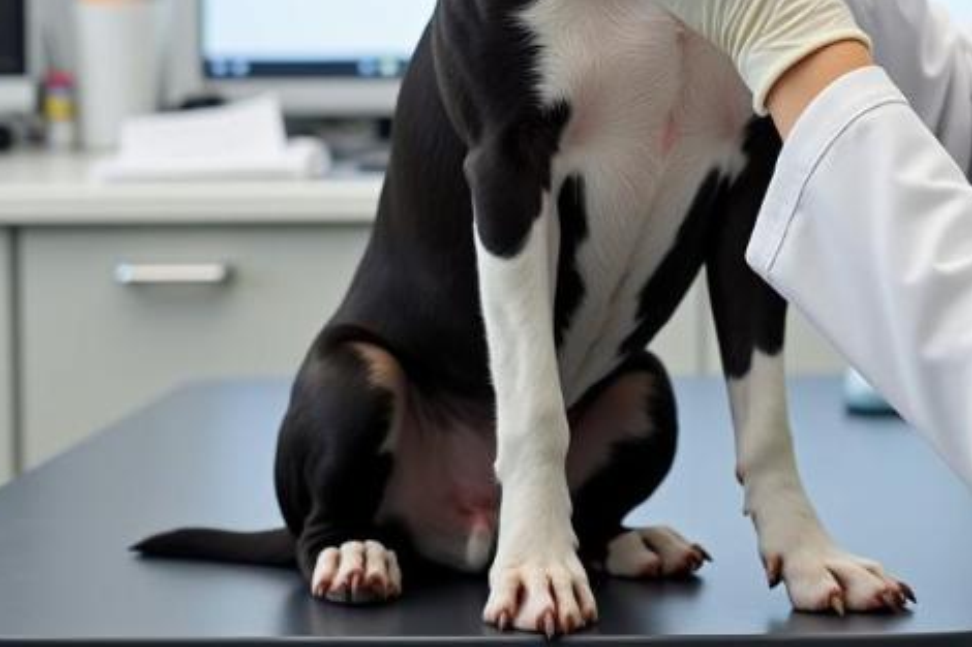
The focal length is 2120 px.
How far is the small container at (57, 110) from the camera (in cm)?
300.2
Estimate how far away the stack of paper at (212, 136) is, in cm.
268.6
